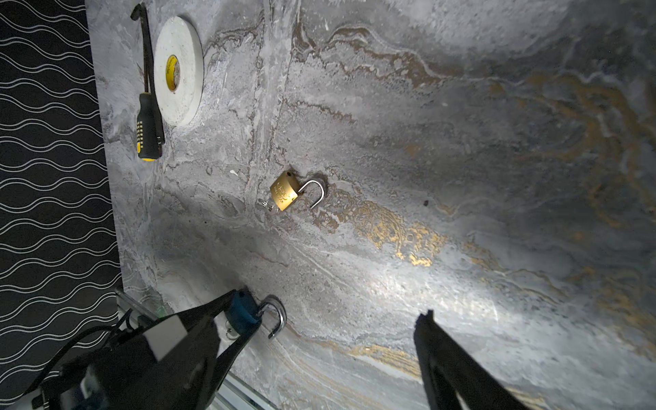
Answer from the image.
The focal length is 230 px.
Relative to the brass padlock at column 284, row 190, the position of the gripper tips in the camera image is lower.
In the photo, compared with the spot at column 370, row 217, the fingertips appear lower.
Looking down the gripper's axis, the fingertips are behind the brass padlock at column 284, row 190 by 0.12 metres.
